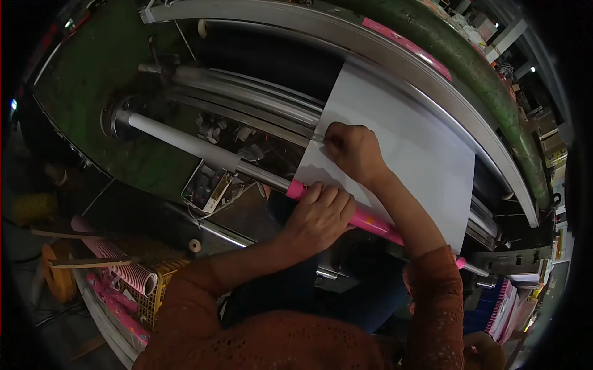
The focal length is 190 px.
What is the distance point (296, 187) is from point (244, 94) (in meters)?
0.227

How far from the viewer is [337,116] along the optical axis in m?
0.337

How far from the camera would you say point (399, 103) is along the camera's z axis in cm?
34.5

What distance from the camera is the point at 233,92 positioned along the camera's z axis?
346 millimetres

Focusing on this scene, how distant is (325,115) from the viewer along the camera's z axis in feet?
1.101

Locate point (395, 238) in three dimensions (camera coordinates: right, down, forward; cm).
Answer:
(18.7, 8.9, 29.3)

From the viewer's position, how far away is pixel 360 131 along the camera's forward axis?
0.253 metres

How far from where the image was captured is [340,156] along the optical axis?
27.8 cm

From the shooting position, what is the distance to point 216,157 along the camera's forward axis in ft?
0.951

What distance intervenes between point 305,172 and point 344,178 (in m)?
0.071

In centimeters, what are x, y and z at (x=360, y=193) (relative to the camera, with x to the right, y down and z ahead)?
(12.3, 0.8, 32.1)

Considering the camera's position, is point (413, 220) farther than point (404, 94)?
No

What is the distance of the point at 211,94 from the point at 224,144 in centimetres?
63.6

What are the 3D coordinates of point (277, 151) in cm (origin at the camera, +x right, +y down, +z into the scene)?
(-6.8, -19.1, 95.7)

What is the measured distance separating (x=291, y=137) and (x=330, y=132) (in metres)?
0.075

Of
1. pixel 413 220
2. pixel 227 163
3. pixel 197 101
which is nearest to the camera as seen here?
pixel 413 220

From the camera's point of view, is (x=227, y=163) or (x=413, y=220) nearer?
(x=413, y=220)

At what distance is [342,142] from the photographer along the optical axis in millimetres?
271

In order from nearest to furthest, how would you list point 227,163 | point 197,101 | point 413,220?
point 413,220
point 227,163
point 197,101

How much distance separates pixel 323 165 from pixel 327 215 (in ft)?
0.338

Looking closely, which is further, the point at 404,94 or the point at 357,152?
the point at 404,94

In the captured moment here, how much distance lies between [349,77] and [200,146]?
33.4 centimetres

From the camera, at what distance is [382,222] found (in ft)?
0.923
